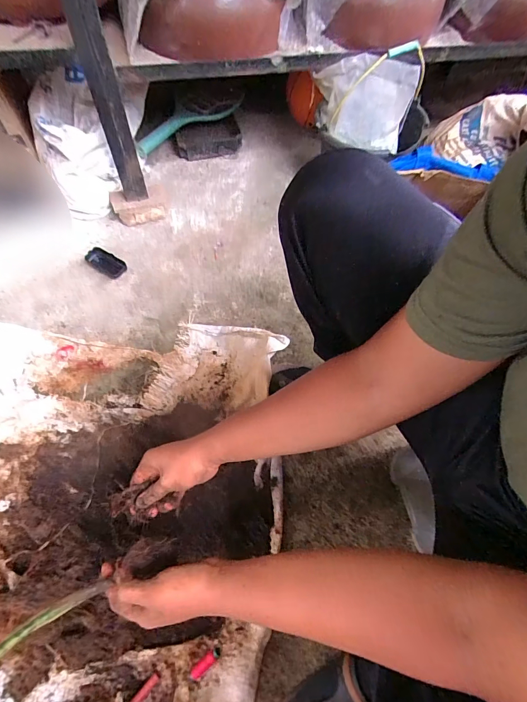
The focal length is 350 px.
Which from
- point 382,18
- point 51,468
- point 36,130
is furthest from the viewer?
point 36,130

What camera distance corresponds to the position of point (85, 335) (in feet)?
2.657

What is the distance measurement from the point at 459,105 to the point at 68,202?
102.2cm

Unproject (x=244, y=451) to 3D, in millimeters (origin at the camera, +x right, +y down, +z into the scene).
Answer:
(-26, 136, 464)

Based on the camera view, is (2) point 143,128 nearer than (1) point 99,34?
No

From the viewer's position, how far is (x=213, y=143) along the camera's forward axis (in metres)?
1.069

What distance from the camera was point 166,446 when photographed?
1.604ft

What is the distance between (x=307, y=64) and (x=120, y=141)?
0.443 m

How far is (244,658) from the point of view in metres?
0.525

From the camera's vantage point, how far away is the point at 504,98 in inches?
34.93

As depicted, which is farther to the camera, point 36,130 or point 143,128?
point 143,128

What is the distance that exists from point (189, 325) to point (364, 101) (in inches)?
24.12

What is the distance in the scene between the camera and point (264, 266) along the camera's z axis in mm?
906

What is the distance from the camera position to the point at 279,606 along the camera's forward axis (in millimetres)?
337

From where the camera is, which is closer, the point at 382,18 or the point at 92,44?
the point at 92,44

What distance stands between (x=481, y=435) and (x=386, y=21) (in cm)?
87.3

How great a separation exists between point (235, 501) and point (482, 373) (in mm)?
473

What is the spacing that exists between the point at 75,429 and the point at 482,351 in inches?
28.17

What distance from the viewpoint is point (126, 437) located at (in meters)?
0.670

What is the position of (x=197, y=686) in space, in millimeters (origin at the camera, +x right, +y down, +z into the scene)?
(-103, 520, 517)

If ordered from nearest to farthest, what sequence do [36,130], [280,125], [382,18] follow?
1. [382,18]
2. [36,130]
3. [280,125]

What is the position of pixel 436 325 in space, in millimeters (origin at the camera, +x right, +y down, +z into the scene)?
(150, -21, 308)

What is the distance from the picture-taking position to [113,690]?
0.515m
